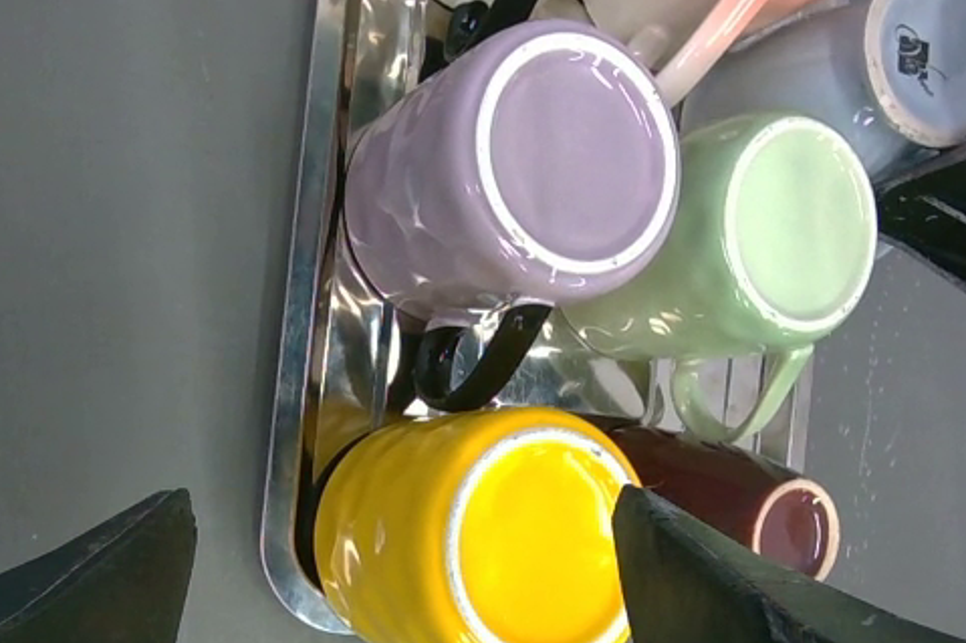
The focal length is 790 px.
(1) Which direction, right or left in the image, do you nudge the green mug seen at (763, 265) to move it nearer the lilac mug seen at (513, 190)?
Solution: left
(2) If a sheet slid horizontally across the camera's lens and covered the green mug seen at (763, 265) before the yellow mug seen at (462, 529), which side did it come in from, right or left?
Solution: right
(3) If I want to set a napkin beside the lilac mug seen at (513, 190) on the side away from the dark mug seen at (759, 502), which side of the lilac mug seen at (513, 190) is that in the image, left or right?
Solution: left
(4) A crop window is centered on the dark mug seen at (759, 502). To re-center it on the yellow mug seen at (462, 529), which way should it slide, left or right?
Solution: left
